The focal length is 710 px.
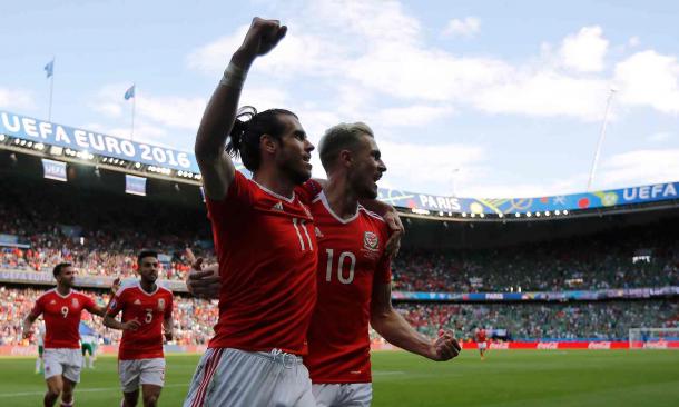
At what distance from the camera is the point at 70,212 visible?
5272 centimetres

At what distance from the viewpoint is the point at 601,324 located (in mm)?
60438

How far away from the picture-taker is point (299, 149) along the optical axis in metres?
3.89

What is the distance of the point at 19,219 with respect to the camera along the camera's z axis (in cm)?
4853

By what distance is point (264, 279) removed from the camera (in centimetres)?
369

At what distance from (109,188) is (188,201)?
6.83m

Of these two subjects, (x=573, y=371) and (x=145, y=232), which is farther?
(x=145, y=232)

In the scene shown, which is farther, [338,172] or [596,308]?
[596,308]

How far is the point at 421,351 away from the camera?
4.77m

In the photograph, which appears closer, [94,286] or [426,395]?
[426,395]

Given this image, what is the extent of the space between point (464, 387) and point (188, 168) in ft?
114

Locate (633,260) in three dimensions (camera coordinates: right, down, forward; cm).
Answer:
(2629, 512, 6359)

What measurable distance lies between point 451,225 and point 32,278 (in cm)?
3892

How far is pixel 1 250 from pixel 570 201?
44.2 meters

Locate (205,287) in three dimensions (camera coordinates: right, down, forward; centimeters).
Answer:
(-73, 46, 389)

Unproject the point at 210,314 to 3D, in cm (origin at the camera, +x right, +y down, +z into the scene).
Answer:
(-925, 797, 5125)

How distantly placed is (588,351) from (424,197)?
2215cm

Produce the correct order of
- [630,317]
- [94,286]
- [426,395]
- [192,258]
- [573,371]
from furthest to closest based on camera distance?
1. [630,317]
2. [94,286]
3. [573,371]
4. [426,395]
5. [192,258]

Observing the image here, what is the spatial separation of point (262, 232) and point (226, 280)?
340 mm

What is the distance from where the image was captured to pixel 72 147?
144 ft

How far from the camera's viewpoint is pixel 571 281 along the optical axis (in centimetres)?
6512

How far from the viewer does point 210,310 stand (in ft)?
169

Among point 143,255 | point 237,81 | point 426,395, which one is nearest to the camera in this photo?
point 237,81
